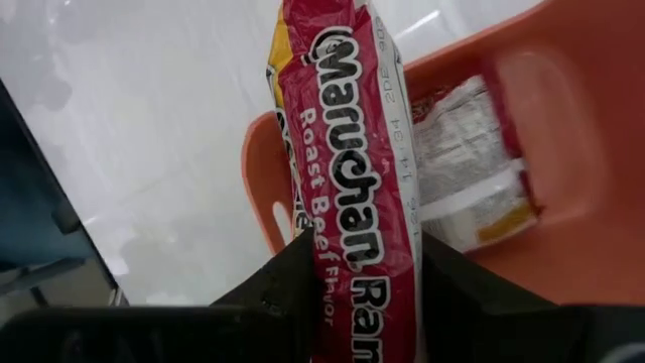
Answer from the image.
[request] Straight-line distance, point (534, 148) to the red Roast Beef packet seen at (348, 202)? Use centimetres.
[reply] around 18.2 cm
[request] Order point (485, 106) and point (534, 148) by distance to the camera: which is closest?
[reply] point (485, 106)
[request] I'd like the distance from the camera to the red Roast Beef packet seen at (348, 202). Use centimetres.
[reply] around 7.4 cm
